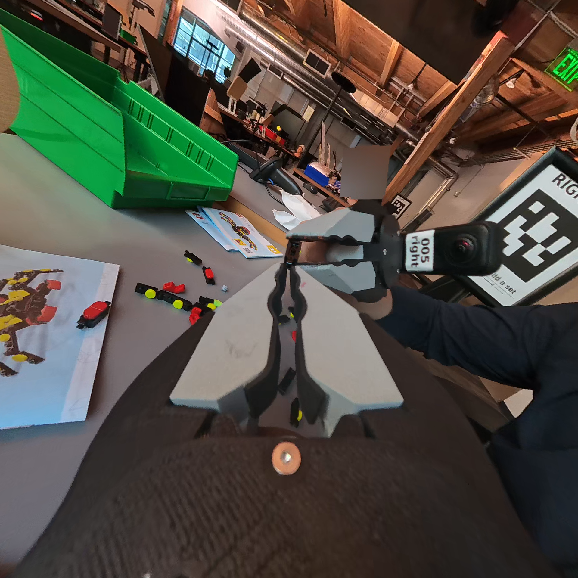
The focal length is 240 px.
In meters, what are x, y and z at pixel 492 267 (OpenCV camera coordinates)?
(0.165, -0.017, 0.196)

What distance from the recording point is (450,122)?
9.724ft

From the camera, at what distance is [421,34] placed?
2.74m

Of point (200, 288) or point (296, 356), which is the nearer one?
point (296, 356)

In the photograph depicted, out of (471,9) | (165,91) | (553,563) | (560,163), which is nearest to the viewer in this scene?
(553,563)

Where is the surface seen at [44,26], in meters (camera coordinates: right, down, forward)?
(-1.233, -1.319, 1.221)

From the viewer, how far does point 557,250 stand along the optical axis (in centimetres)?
54.0

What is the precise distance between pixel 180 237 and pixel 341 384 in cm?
30.5

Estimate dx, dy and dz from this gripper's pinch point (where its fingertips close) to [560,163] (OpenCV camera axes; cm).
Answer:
(56.2, -24.6, 35.0)

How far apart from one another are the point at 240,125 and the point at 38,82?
3936 mm

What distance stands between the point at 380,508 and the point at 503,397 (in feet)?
11.05

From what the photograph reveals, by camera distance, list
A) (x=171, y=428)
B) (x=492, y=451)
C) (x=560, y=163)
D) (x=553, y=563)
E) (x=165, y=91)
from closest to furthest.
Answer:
(x=171, y=428), (x=553, y=563), (x=492, y=451), (x=560, y=163), (x=165, y=91)

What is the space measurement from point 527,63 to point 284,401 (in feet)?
14.51

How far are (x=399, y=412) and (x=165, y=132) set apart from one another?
0.55 m

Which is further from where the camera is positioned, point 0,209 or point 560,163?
point 560,163

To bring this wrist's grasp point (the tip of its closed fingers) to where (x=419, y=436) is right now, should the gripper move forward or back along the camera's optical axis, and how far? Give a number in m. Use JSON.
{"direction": "back", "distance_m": 0.095}

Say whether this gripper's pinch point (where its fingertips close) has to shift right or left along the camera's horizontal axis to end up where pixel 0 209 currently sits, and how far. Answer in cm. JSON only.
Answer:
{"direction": "left", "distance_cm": 23.5}

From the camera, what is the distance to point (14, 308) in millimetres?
145

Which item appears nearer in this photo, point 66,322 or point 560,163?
point 66,322

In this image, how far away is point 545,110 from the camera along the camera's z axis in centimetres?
342.6

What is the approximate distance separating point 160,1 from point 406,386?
8.11 metres

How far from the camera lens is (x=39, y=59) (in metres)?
0.23

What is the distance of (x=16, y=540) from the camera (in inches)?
3.49

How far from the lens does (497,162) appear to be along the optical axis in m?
4.75

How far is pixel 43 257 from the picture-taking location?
0.597 ft

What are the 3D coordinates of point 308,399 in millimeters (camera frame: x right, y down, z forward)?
(6, 34, 75)

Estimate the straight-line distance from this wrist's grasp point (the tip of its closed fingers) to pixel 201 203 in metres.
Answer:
0.31
